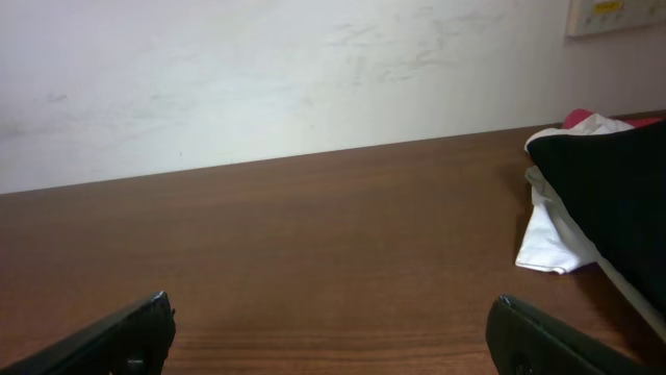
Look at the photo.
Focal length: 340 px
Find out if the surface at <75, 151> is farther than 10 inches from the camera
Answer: yes
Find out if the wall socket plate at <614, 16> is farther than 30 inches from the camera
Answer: no
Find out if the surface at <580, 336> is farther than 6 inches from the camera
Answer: no
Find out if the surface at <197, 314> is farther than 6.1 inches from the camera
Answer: yes
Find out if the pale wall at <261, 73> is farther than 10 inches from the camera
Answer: yes
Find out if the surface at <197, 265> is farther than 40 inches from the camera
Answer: no
